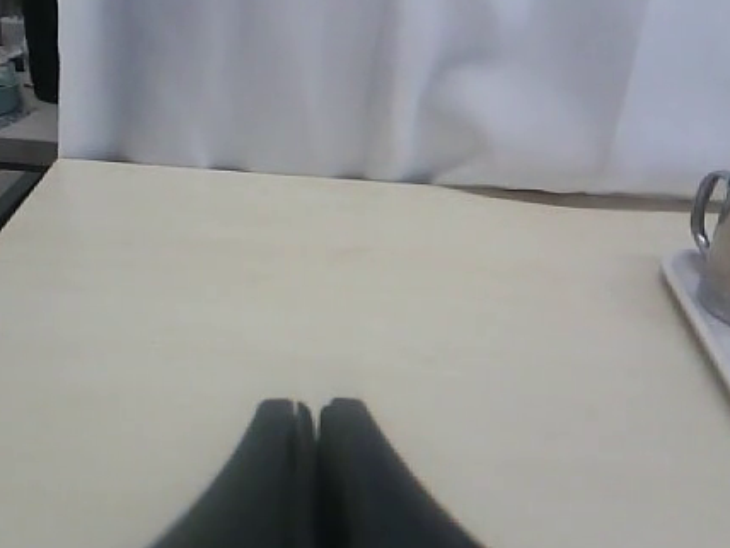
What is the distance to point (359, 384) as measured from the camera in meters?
0.474

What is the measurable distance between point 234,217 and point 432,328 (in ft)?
0.649

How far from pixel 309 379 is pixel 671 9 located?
388 millimetres

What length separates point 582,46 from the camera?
2.107 feet

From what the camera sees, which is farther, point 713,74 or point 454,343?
point 713,74

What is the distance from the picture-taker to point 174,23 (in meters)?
0.650

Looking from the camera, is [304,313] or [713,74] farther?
[713,74]

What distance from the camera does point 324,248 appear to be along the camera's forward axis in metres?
0.608

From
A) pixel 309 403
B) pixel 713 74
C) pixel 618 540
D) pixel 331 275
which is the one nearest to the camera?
pixel 618 540

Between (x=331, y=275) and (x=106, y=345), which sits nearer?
(x=106, y=345)

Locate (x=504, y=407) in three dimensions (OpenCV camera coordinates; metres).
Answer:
(0.076, 0.073, 0.467)

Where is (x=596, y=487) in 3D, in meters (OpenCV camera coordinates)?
(0.112, 0.104, 0.419)

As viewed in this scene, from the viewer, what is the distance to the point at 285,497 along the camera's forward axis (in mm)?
87

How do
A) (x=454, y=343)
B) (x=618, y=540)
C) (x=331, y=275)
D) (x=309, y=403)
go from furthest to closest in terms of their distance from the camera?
(x=331, y=275), (x=454, y=343), (x=309, y=403), (x=618, y=540)

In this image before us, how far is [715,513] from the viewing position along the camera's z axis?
409 millimetres

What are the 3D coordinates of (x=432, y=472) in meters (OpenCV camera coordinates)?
(0.033, 0.098, 0.419)

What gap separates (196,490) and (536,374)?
210 millimetres

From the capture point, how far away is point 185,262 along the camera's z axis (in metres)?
0.579

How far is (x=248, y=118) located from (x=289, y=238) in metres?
0.130

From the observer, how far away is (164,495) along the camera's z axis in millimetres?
392

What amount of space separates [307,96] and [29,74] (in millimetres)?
419

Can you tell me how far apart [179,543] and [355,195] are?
0.616 metres

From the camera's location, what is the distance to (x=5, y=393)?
1.466ft
